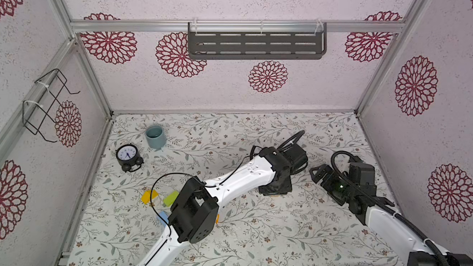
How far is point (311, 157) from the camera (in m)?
1.083
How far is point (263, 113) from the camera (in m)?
1.252
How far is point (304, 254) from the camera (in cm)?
83.9
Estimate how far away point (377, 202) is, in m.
0.629
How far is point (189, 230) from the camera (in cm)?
56.8
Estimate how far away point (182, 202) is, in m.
0.586
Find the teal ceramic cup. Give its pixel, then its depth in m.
(156, 138), 1.064 m
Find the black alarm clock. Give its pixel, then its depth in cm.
(128, 155), 105.0 cm
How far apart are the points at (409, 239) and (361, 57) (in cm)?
80.9
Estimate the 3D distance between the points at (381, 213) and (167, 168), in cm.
73.5
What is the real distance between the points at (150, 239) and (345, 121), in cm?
95.8
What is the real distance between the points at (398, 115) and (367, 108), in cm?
21.4
